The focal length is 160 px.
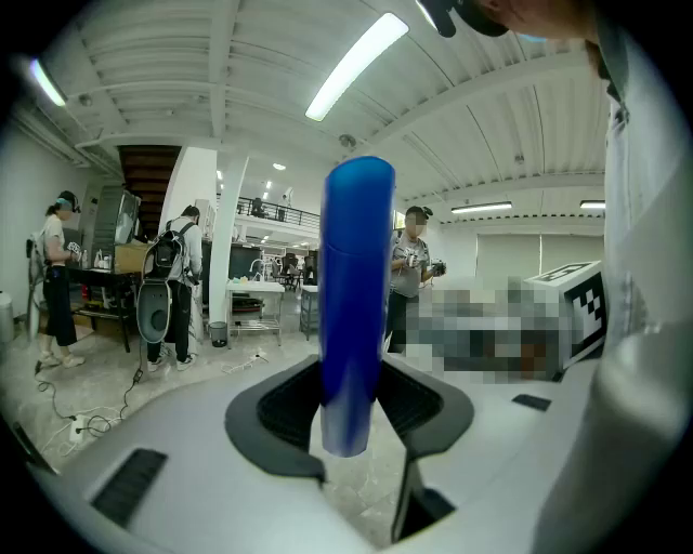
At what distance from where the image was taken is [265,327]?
2.00 meters

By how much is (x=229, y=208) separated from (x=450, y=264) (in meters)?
5.51

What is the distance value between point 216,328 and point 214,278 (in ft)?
2.03

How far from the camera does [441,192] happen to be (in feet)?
9.59

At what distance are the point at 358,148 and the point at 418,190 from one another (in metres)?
1.73

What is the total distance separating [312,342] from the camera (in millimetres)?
2275

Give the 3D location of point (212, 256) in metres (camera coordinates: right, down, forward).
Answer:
(-1.659, -0.245, 1.694)

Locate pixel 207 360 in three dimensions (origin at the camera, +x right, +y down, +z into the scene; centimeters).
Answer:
(-154.8, 93.9, 137.4)

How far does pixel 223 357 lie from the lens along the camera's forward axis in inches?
59.98

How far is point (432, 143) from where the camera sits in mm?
1678

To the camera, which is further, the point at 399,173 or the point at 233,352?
the point at 399,173

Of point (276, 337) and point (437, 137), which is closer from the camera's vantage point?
point (437, 137)

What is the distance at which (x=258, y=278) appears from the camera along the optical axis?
7.159 ft

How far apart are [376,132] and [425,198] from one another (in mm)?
2105

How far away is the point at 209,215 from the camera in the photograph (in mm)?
2675

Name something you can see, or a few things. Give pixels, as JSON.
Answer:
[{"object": "blue bottle", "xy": [354, 282]}]

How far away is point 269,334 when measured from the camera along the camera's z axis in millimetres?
2288

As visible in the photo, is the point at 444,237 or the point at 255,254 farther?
the point at 444,237
